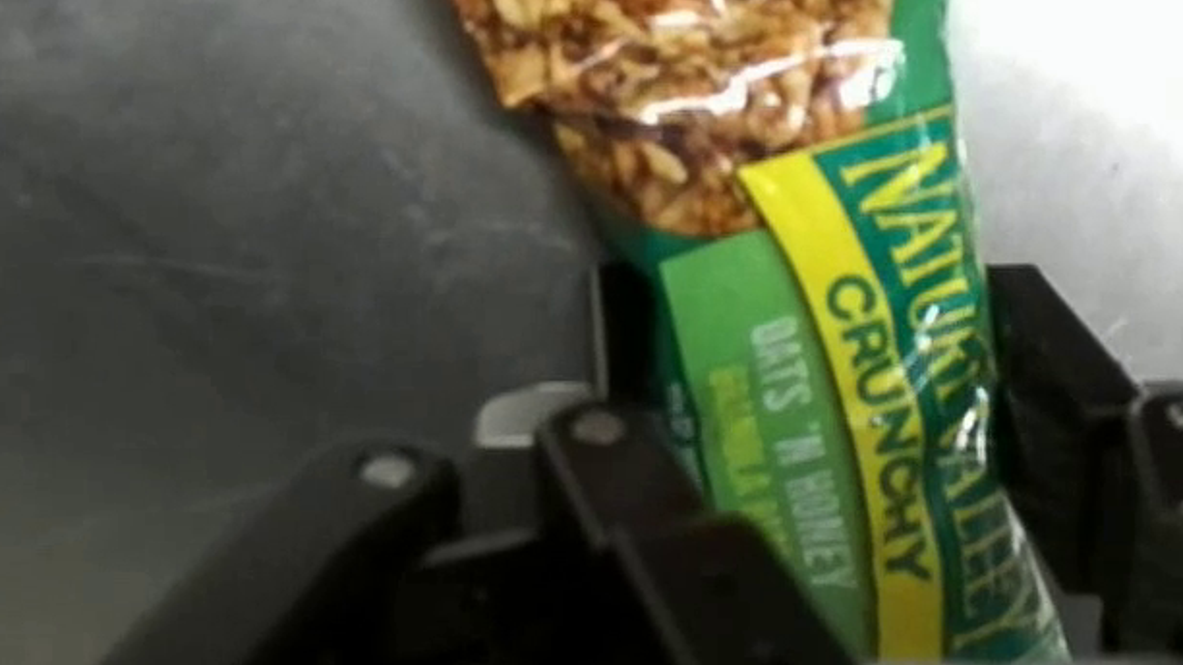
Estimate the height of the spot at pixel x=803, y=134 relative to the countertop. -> Approximately 19 mm.
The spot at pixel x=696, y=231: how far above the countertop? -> Approximately 19 mm.
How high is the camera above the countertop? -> Approximately 164 mm.
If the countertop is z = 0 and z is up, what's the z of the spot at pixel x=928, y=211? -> Approximately 21 mm.
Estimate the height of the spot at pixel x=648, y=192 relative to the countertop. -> Approximately 17 mm.
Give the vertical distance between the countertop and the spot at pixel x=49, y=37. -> Approximately 0 mm.
